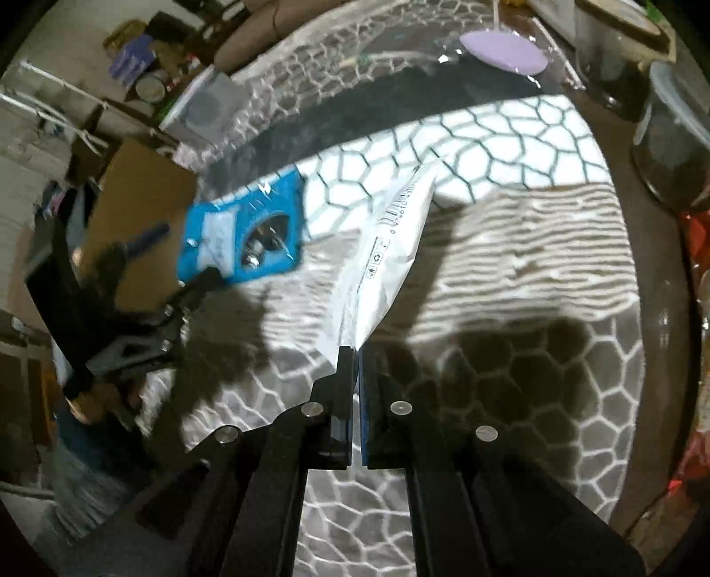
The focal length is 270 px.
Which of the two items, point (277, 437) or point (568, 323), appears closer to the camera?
point (277, 437)

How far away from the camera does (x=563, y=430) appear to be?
10.7 centimetres

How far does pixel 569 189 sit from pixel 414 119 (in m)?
0.141

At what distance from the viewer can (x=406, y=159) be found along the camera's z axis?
19.8 centimetres

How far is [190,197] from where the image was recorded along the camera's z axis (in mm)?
351

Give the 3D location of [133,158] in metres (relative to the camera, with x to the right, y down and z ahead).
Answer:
(-0.302, -0.176, 0.255)

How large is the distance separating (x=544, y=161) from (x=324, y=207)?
0.180 metres

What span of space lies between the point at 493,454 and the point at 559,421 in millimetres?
106

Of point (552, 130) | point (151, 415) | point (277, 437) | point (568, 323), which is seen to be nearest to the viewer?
point (277, 437)

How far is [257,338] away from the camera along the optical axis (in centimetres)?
22.8

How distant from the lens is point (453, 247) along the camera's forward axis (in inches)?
6.56

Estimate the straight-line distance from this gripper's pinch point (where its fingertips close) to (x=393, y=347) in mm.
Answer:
48

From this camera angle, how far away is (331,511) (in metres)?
0.159

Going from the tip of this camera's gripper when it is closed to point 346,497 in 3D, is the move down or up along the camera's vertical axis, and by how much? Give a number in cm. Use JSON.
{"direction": "down", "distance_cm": 11.8}

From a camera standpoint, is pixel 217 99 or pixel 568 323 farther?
pixel 217 99

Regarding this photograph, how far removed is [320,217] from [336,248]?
0.118 ft

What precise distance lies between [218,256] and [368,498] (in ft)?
0.853

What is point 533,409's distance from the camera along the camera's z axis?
0.120 metres

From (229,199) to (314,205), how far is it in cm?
14.5

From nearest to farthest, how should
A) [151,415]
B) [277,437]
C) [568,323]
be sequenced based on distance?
[277,437]
[568,323]
[151,415]

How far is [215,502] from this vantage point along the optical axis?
0.041 metres

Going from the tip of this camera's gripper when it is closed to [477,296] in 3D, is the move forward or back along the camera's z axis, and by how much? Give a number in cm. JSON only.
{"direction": "forward", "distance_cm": 2.4}

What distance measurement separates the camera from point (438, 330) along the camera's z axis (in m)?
0.160

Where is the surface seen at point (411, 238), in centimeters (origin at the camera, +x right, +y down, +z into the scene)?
(2.7, -2.2, 12.4)

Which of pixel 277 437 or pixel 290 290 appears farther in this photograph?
pixel 290 290

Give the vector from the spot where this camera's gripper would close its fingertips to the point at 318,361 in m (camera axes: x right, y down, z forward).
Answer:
(-0.026, 0.019, 0.065)

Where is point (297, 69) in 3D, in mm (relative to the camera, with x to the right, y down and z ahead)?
(-85, -337, 321)
